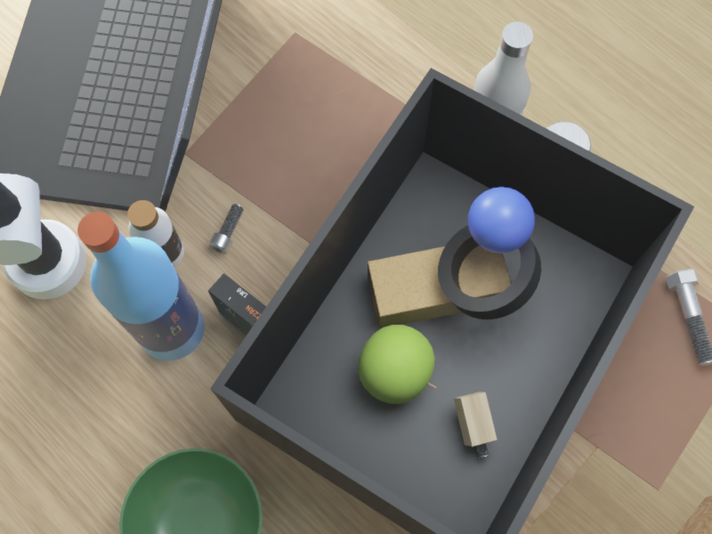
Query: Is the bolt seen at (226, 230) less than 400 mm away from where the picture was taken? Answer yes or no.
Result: no
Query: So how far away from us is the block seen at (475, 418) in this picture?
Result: 908 mm
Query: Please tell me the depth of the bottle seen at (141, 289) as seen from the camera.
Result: 794 mm
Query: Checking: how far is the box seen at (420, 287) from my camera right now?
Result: 952 mm
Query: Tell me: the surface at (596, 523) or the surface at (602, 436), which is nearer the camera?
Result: the surface at (602, 436)
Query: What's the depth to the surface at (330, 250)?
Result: 899 mm
